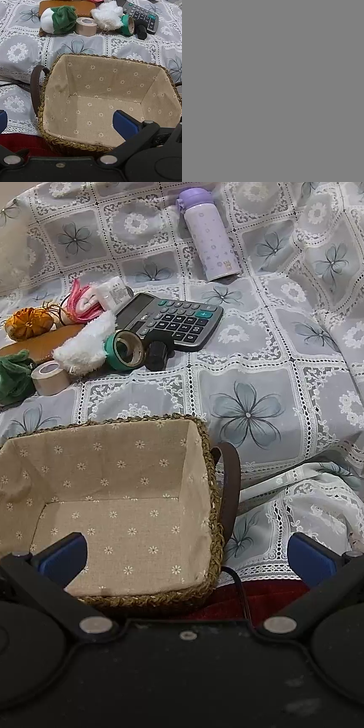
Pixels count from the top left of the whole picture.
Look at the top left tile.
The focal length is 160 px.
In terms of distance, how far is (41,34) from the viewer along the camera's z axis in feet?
1.06

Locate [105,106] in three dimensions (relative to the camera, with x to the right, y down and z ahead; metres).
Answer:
(0.031, 0.033, 0.352)

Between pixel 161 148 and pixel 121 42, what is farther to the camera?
pixel 121 42

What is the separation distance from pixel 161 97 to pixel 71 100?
19.1 cm

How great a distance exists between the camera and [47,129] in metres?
0.20

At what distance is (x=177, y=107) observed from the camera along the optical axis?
0.890ft

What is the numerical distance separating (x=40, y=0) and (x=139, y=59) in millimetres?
336

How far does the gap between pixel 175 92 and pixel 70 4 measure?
1.066 ft

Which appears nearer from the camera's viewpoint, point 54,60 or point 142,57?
point 54,60

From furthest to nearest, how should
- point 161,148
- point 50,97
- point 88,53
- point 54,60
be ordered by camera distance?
point 88,53 → point 54,60 → point 50,97 → point 161,148

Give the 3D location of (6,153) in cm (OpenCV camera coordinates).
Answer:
(-3.5, 2.8, 6.1)

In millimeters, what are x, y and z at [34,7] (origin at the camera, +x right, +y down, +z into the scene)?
(-147, -224, 382)

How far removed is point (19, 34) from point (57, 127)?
22.2 cm

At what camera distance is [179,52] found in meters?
0.36

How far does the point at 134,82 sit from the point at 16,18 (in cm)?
32.3

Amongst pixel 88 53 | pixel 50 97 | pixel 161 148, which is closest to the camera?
pixel 161 148

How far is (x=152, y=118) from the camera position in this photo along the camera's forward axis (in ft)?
1.08

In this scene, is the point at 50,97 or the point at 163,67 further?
the point at 163,67

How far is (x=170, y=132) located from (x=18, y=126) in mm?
259

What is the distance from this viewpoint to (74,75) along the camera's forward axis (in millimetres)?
331

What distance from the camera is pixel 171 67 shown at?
1.114ft

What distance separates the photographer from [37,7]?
384 millimetres

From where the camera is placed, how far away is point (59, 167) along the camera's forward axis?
58mm
